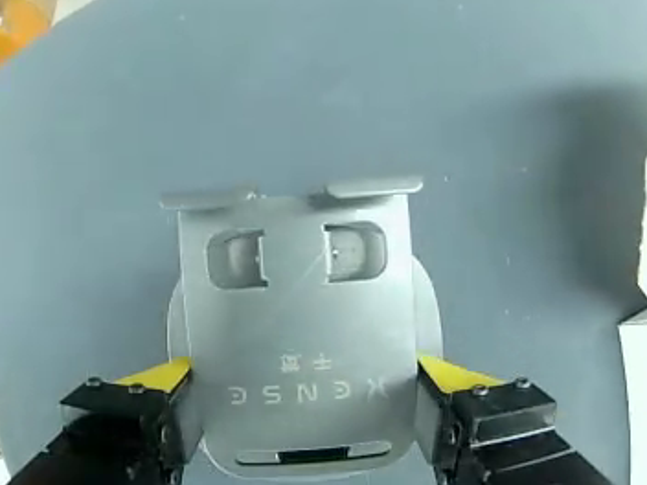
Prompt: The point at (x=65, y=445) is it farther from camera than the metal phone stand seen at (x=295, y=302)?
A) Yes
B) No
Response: B)

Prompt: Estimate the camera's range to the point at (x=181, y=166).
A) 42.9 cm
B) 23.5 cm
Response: B)

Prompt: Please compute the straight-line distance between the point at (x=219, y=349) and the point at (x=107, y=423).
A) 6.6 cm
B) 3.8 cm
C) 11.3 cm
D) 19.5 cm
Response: B)

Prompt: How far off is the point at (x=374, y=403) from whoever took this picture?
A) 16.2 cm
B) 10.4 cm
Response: B)

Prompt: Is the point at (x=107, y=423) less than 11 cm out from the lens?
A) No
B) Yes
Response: B)

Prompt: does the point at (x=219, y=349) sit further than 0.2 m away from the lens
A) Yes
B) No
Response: B)

